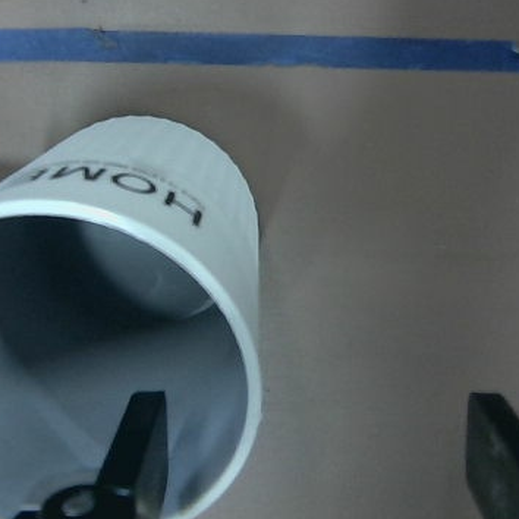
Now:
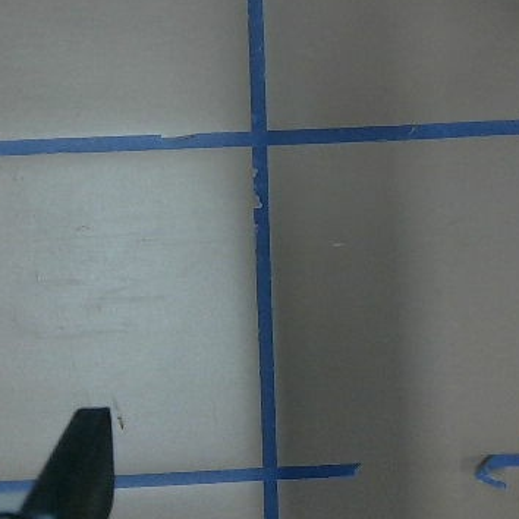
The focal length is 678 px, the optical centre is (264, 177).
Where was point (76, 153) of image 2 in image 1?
[335, 68]
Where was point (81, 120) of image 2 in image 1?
[353, 0]
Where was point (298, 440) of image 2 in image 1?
out of view
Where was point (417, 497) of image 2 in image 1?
out of view
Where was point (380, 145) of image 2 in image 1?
out of view
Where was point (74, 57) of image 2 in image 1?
out of view
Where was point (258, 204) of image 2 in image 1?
out of view
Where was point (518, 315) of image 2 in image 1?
out of view
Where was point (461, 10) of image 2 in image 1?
out of view
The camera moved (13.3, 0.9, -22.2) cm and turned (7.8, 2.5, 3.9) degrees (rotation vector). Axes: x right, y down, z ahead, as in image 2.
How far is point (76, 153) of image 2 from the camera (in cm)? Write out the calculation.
In image 1: (335, 68)
Lens distortion: small
Without the rotation = (335, 68) rotated by (-7.8, -2.5, -3.9) degrees = (300, 158)
Shift in x = 300 - 76 = 224 px
Pixels from centre = 300 - 264 = 36 px
Depth = (focal length * move right - pixels from centre * move ahead) / shift = (678 * 13.3 - 36 * (-22.2)) / 224 = (9017.4 - (-799.2)) / 224 = 9816.6 / 224 = 43.8 cm
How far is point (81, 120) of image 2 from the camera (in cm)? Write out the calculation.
In image 1: (353, 0)
Lens distortion: small
Without the rotation = (353, 0) rotated by (-7.8, -2.5, -3.9) degrees = (312, 92)
Shift in x = 312 - 81 = 231 px
Pixels from centre = 312 - 264 = 48 px
Depth = (focal length * move right - pixels from centre * move ahead) / shift = (678 * 13.3 - 48 * (-22.2)) / 231 = (9017.4 - (-1065.6)) / 231 = 10083 / 231 = 43.6 cm
